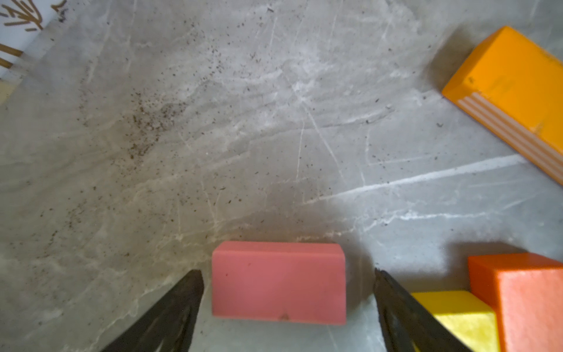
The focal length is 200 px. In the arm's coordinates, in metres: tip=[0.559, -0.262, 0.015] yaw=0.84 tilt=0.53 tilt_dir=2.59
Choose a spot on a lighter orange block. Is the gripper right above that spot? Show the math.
Lighter orange block: at (505, 86)
Where the gripper would land: (283, 282)
Error right in the image ≈ 0.094 m
Error up in the image ≈ 0.083 m
Image right, in the arm's axes = (cos(yaw), sin(yaw)) = (cos(0.84), sin(0.84)) = (0.667, 0.745)
Image up, in the arm's axes = (-sin(yaw), cos(yaw)) = (-0.745, 0.667)
Move = error right × image right + error up × image up = 0.094 × (0.667, 0.745) + 0.083 × (-0.745, 0.667) = (0.001, 0.125) m
Goal = tip + move = (0.559, -0.262) + (0.001, 0.125) = (0.560, -0.137) m
Distance to move = √(0.001² + 0.125²) = 0.125 m
Lined up (within 0.02 m)? 0.125 ≥ 0.02, so no
